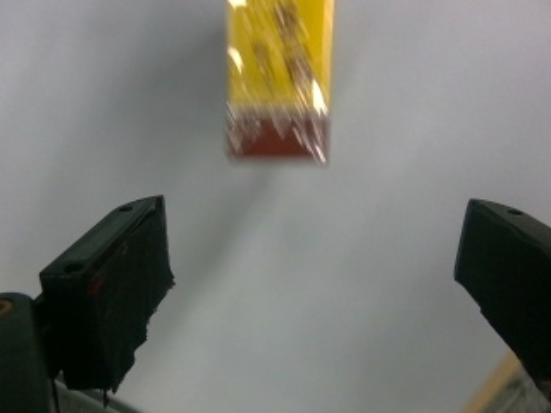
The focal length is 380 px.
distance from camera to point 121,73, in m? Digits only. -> 0.196
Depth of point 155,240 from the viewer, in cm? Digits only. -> 9.1
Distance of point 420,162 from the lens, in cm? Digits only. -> 20.6
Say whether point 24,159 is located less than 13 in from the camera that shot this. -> Yes
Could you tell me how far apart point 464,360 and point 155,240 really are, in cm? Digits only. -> 22.8
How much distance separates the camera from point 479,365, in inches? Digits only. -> 9.3
